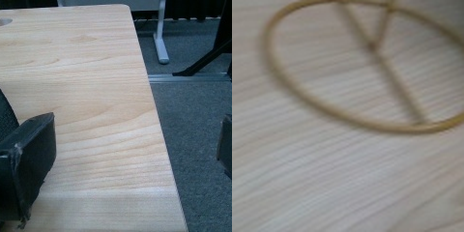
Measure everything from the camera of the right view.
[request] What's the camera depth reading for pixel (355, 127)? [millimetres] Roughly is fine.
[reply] 241 mm.
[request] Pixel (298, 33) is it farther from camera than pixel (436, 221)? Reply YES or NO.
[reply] YES.
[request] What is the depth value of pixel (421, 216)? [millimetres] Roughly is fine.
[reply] 207 mm.
